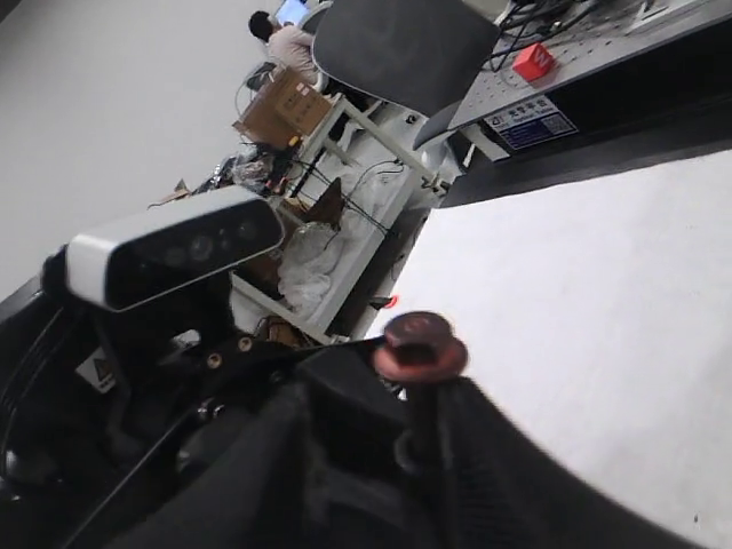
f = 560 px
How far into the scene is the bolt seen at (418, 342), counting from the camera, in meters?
0.100 meters

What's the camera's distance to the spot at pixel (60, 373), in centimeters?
21.7 centimeters

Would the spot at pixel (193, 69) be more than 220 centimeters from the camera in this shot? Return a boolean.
true

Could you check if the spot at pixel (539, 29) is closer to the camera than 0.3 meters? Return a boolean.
false

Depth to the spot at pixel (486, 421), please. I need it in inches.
3.3 inches

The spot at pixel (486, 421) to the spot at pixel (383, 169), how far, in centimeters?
233.5 centimeters

